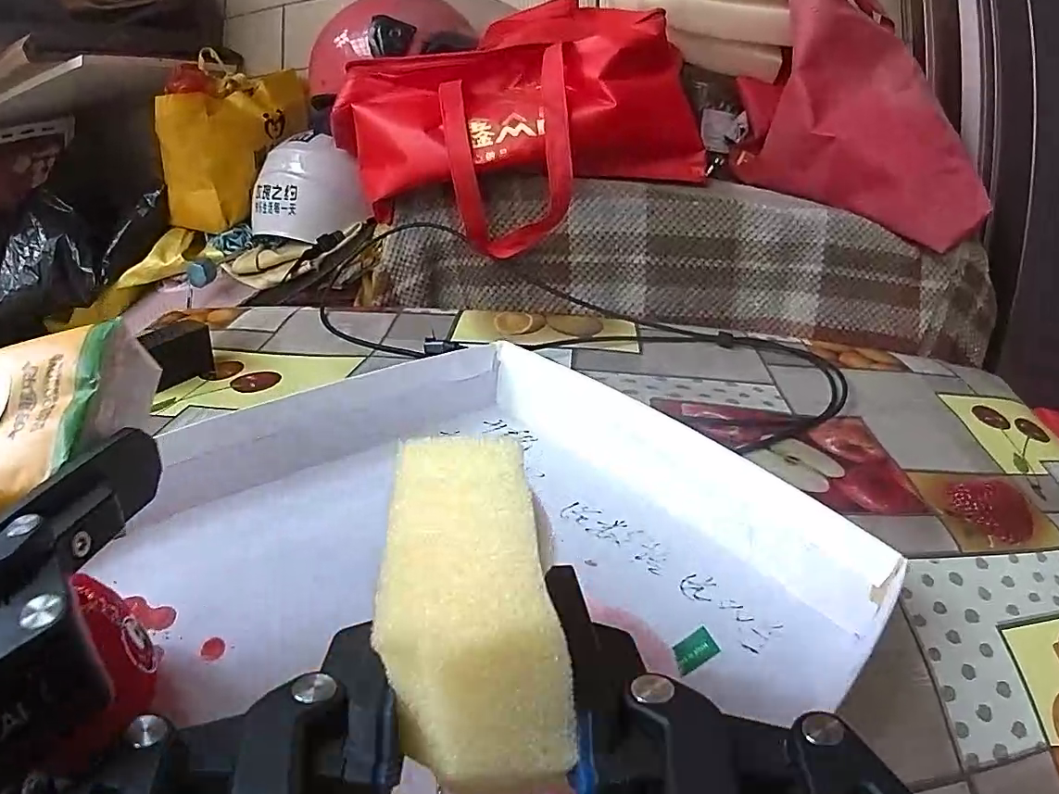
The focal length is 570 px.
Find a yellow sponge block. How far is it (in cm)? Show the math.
Position in the image: (472, 622)
Endpoints: (373, 640), (548, 599)
Apparent span = √((548 - 373)² + (640 - 599)²) = 180 px
Actual span ≈ 2.8 cm
Distance = focal length · actual span / apparent span = 570 · 2.8 / 180 = 8.9 cm
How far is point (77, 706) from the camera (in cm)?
6.3
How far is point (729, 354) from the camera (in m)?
0.443
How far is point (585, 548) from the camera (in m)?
0.235
